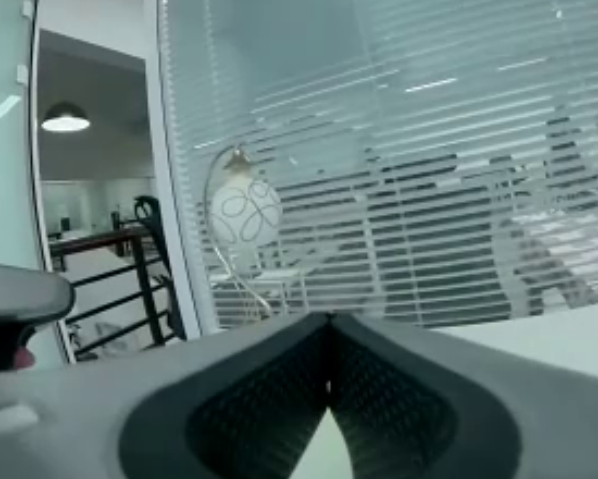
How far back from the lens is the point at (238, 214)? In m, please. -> Relative to the camera, the point at (238, 214) sits at a depth of 0.524 m.
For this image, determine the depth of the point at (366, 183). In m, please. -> The point at (366, 183) sits 0.580 m from the camera.
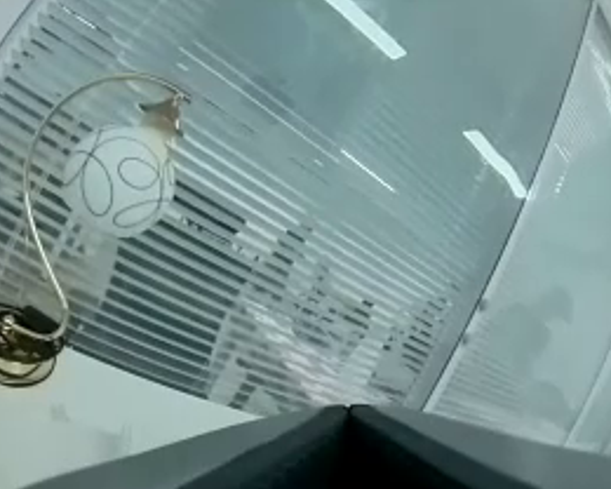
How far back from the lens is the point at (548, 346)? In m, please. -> Relative to the camera, the point at (548, 346) sits at a depth of 0.948 m.
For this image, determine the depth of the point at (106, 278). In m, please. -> The point at (106, 278) sits 0.500 m from the camera.
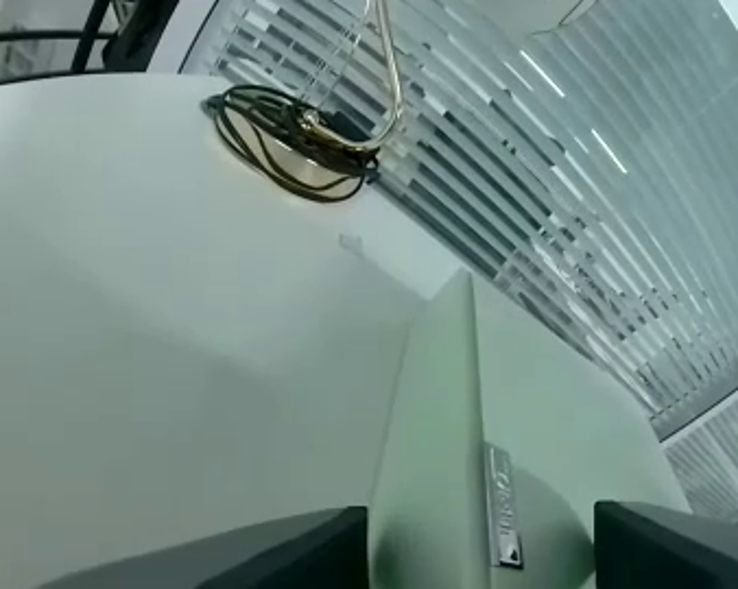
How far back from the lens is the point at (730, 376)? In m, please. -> Relative to the camera, the point at (730, 376) sits at a depth of 0.367 m.
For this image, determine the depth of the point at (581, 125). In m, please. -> The point at (581, 125) sits 0.313 m from the camera.
